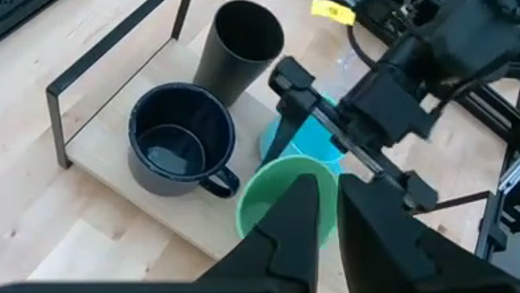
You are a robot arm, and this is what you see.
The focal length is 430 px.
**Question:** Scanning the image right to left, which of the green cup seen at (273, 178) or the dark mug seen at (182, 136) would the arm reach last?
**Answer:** The dark mug

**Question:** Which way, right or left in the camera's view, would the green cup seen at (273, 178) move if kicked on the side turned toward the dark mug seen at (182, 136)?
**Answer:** Right

